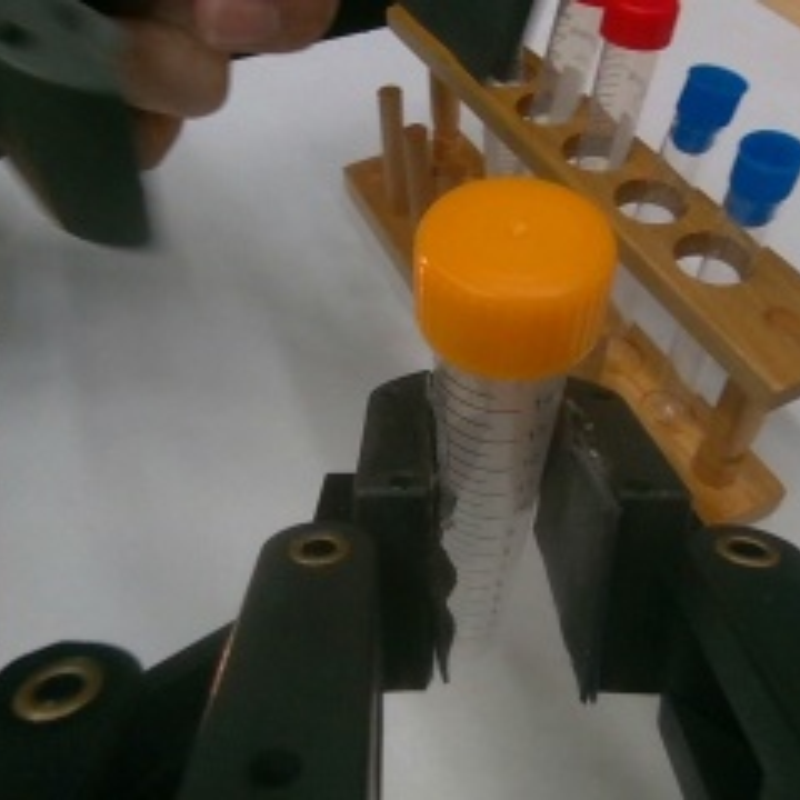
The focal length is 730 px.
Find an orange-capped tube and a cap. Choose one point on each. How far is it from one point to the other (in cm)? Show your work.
Orange-capped tube: at (515, 241), depth ≈ 6.0 cm
Cap: at (718, 88), depth ≈ 19.0 cm
Difference across the image ≈ 9.9 cm
Depth difference = 19.0 − 6.0 = 13.0 cm
Total distance = √(difference across the image² + depth difference²) = √(9.9² + 13.0²) = 16.3 cm
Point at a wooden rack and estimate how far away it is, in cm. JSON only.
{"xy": [785, 341], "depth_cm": 18.4}
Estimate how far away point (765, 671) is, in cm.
5.5
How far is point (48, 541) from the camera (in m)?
0.258
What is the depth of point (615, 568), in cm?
7.5
